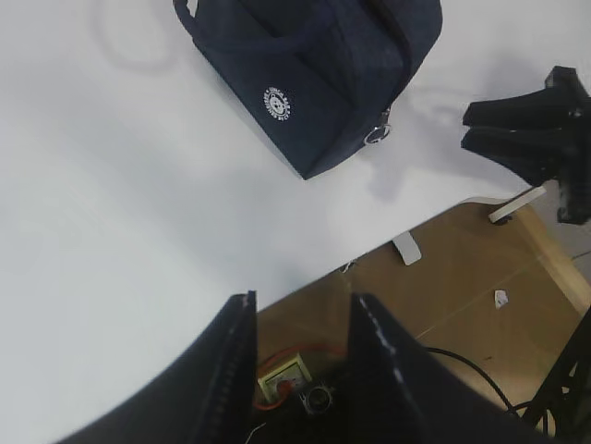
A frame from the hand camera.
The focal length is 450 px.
Prompt: What's farther from the viewpoint: the round white logo at (276,103) or the wooden floor at (481,286)?
Response: the wooden floor

Prompt: Compute the depth of point (105,140) in camera coordinates.
Response: 18.3 inches

Prompt: how far away is point (517,335) from the camera in this shot
Response: 52.4 inches

